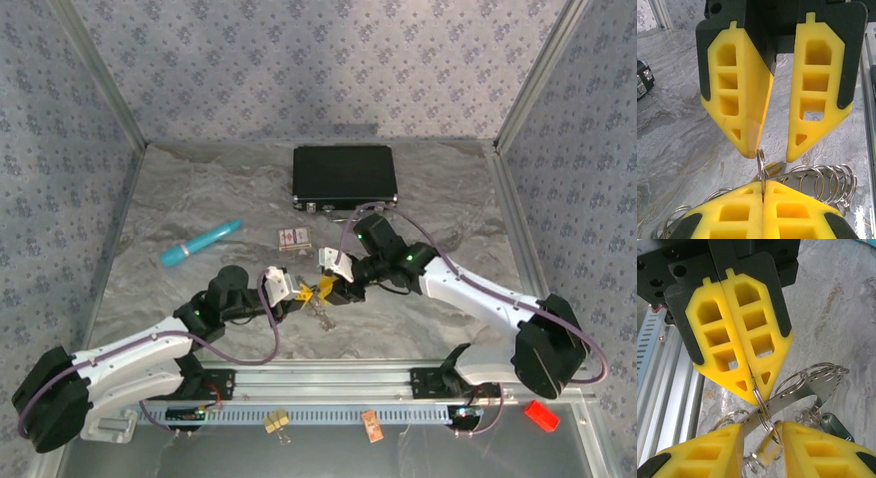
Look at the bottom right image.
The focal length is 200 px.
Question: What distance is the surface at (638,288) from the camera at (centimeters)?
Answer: 10.4 cm

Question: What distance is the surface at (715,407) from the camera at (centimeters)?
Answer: 26.5 cm

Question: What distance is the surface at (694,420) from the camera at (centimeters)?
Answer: 26.3 cm

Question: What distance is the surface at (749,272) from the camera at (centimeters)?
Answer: 8.8 cm

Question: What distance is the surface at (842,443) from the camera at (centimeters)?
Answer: 6.8 cm

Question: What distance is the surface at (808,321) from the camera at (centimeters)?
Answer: 30.6 cm

